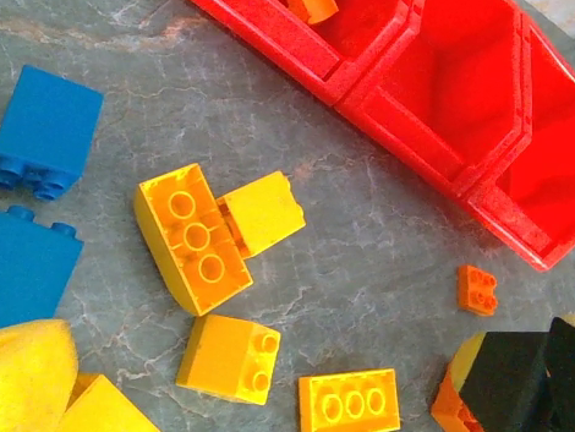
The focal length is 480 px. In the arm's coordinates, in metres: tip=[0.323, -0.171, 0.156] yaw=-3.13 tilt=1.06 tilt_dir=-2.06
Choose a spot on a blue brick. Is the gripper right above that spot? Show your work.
Blue brick: pixel (11, 282)
Spot straight below the gripper: (80, 361)
Offset right in the image ~ -0.037 m
Offset up in the image ~ 0.023 m
Image right, in the arm's axes = (cos(yaw), sin(yaw)) = (cos(-3.13), sin(-3.13)) = (-1.000, -0.012)
Image up, in the arm's axes = (-sin(yaw), cos(yaw)) = (0.012, -1.000)
Move = offset right * image right + offset up * image up = -0.037 * (-1.000, -0.012) + 0.023 * (0.012, -1.000) = (0.037, -0.023) m
Goal = tip + move = (0.323, -0.171) + (0.037, -0.023) = (0.360, -0.194) m
Length of the move = sqrt(0.037**2 + (-0.023)**2) = 0.044 m
Lined up (within 0.02 m)? 0.044 >= 0.02, so no
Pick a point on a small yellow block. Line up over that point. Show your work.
Small yellow block: pixel (229, 359)
Spot straight below the gripper: (80, 361)
Offset right in the image ~ 0.055 m
Offset up in the image ~ 0.001 m
Image right, in the arm's axes = (cos(yaw), sin(yaw)) = (cos(-3.13), sin(-3.13)) = (-1.000, -0.012)
Image up, in the arm's axes = (-sin(yaw), cos(yaw)) = (0.012, -1.000)
Move = offset right * image right + offset up * image up = 0.055 * (-1.000, -0.012) + 0.001 * (0.012, -1.000) = (-0.055, -0.002) m
Goal = tip + move = (0.323, -0.171) + (-0.055, -0.002) = (0.268, -0.173) m
Length of the move = sqrt((-0.055)**2 + (-0.002)**2) = 0.055 m
Already lined up (within 0.02 m)? 0.055 >= 0.02, so no
